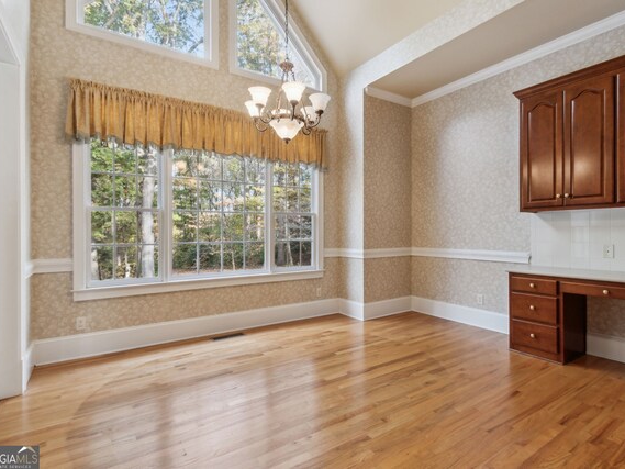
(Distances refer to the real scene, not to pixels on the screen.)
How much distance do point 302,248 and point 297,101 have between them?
2526 millimetres

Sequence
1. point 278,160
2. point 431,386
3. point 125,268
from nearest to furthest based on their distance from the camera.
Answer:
1. point 431,386
2. point 125,268
3. point 278,160

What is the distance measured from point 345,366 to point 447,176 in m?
3.00

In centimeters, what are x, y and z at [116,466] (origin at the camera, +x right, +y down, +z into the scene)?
(-103, 122, 183)

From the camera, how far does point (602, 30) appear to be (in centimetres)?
322

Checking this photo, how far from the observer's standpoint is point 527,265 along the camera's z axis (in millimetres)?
3811

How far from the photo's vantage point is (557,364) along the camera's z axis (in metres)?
3.08

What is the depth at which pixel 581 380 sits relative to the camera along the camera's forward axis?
275 cm

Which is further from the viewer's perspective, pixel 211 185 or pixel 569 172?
pixel 211 185

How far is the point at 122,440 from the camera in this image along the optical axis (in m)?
2.06

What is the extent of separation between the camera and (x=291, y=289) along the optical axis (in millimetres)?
4712

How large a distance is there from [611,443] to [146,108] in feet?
15.1

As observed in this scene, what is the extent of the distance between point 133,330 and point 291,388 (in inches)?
77.6

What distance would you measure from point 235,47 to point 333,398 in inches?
159

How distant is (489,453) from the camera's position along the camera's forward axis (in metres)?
1.88

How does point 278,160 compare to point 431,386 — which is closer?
point 431,386

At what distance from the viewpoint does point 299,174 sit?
4.86 m

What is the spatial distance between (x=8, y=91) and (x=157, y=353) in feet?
8.33

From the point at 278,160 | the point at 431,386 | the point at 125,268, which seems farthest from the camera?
the point at 278,160

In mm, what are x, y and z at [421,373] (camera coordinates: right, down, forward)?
(935, 1198, 2931)

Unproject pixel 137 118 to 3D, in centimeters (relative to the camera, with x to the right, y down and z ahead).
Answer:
(-179, -120, 358)

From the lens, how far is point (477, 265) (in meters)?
4.36

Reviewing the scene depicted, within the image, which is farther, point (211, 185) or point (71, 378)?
point (211, 185)
